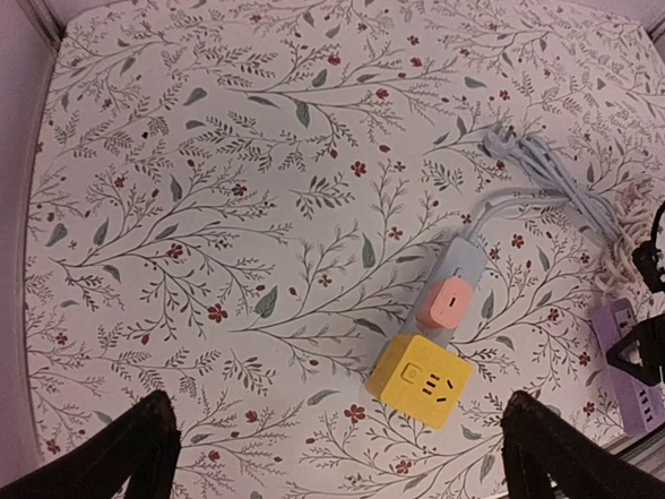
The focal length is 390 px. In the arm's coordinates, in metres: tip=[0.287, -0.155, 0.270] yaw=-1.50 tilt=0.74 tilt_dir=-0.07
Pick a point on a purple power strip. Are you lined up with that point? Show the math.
Purple power strip: pixel (639, 399)
Going straight down, the gripper lands at: (304, 360)
Gap right in the picture ≈ 0.361 m
Gap up in the picture ≈ -0.076 m
Picture right, in the arm's axes = (cos(yaw), sin(yaw)) = (cos(-1.50), sin(-1.50)) = (0.071, -0.997)
Picture up, in the arm's axes = (-sin(yaw), cos(yaw)) = (0.997, 0.071)
Move = gap right · picture right + gap up · picture up = 0.361 · (0.071, -0.997) + (-0.076) · (0.997, 0.071) = (-0.050, -0.365) m
New position = tip + move = (0.287, -0.155) + (-0.050, -0.365) = (0.237, -0.520) m
Length of the move = √((-0.050)² + (-0.365)²) = 0.368 m
Lined up (within 0.02 m)? 0.368 ≥ 0.02, so no
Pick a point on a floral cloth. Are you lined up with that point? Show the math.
Floral cloth: pixel (262, 162)
Going straight down, the gripper lands at: (304, 360)
Gap right in the picture ≈ -0.048 m
Gap up in the picture ≈ 0.200 m
Picture right, in the arm's axes = (cos(yaw), sin(yaw)) = (cos(-1.50), sin(-1.50)) = (0.071, -0.997)
Picture up, in the arm's axes = (-sin(yaw), cos(yaw)) = (0.997, 0.071)
Move = gap right · picture right + gap up · picture up = -0.048 · (0.071, -0.997) + 0.200 · (0.997, 0.071) = (0.196, 0.062) m
New position = tip + move = (0.287, -0.155) + (0.196, 0.062) = (0.483, -0.093) m
Length of the move = √(0.196² + 0.062²) = 0.206 m
Lined up (within 0.02 m)? 0.206 ≥ 0.02, so no
